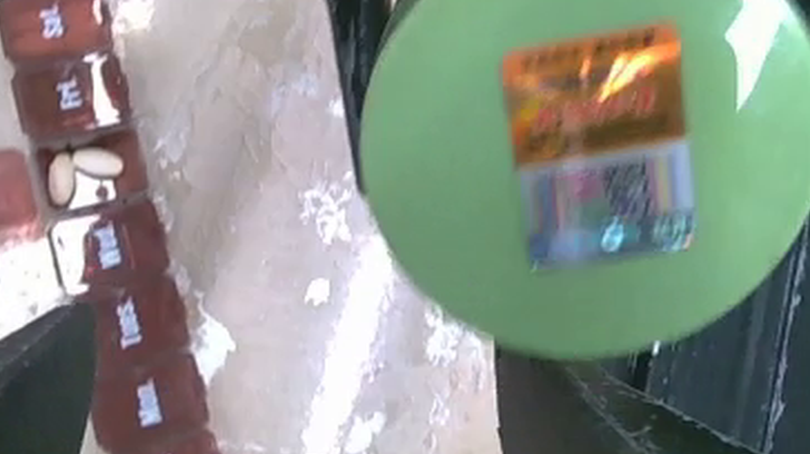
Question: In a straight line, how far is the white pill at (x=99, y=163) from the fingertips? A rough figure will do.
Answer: 188 mm.

